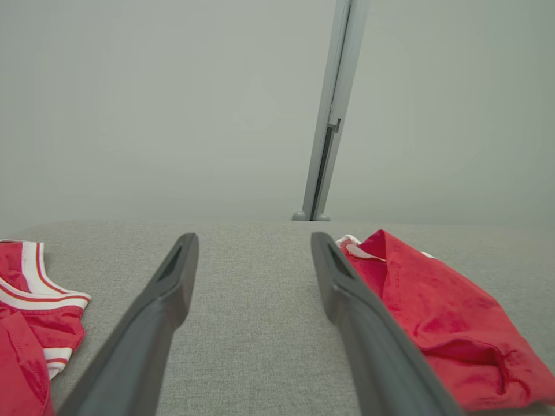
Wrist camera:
Estimate the camera's range to the spot at 297,217. (Unit: cm) Reply in plain English.
The spot at 297,217 has a depth from the camera of 84.0 centimeters.
How far is the spot at 271,371 from me, looking through this camera in cm? Reply in plain English.
Seen from the camera, the spot at 271,371 lies at a depth of 22.5 centimeters.
The spot at 271,371 from the spot at 235,45, distance in cm? Reply in plain English.
The distance of the spot at 271,371 from the spot at 235,45 is about 64.7 centimeters.
